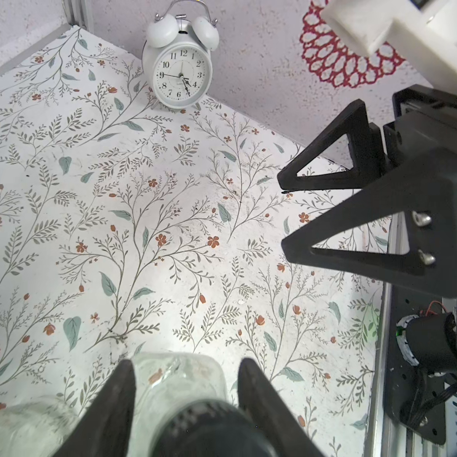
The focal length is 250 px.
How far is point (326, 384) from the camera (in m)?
0.31
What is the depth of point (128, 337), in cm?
29.3
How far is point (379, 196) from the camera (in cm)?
11.3
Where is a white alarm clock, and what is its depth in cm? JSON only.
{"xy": [181, 42], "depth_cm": 37.1}
